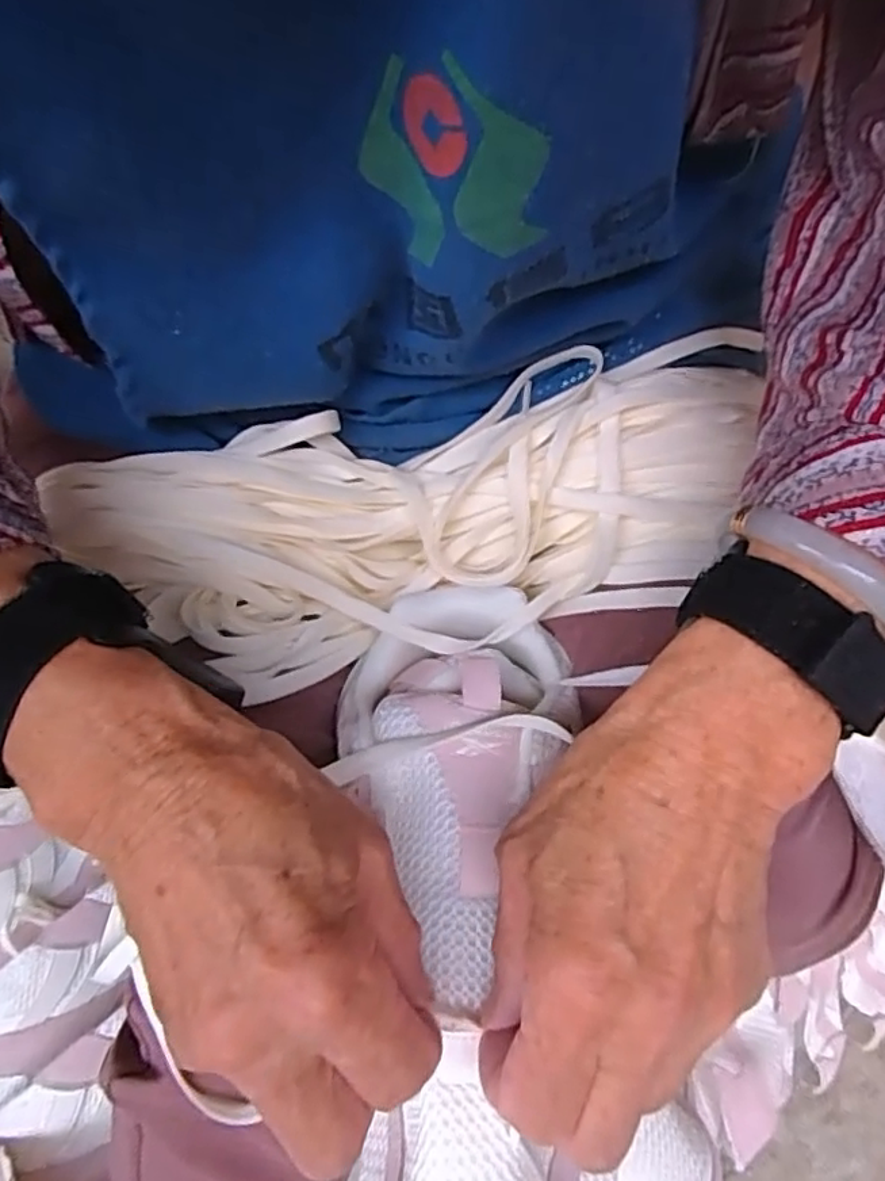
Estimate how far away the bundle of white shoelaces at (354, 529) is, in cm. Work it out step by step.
Edges: (55, 549), (759, 385)
Physical size ≈ 30.9 cm
Size in the image = sqrt((759 - 55)^2 + (549 - 385)^2) = 723 px
Focal length ≈ 760 px
Distance from the camera = focal length * physical size / size in the image = 760 * 30.9 / 723 = 32.5 cm
